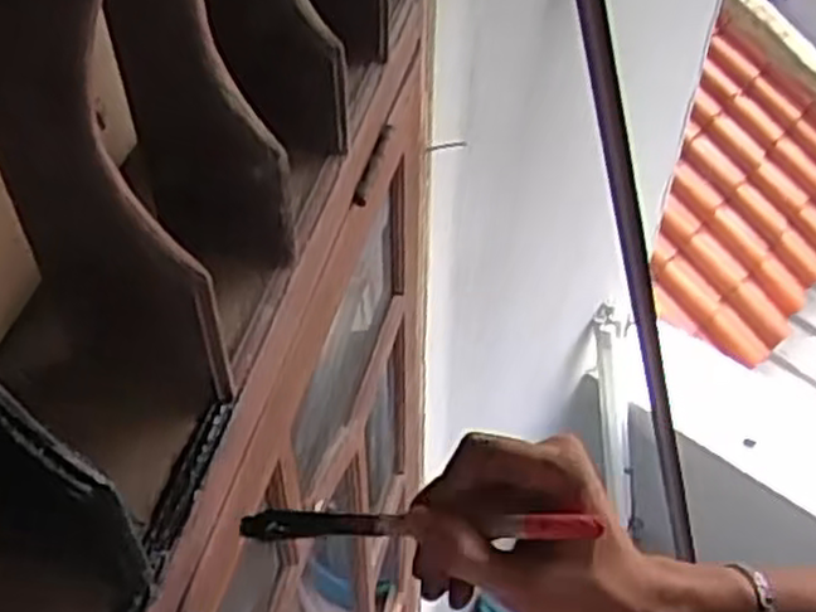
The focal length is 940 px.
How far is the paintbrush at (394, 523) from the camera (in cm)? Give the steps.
Edge pixels: (239, 525), (603, 525)
Actual size across the view: about 16.6 cm
Size in pixels = 603 - 239 = 364 px
Distance = focal length * actual size / size in pixels = 940 * 16.6 / 364 = 42.9 cm
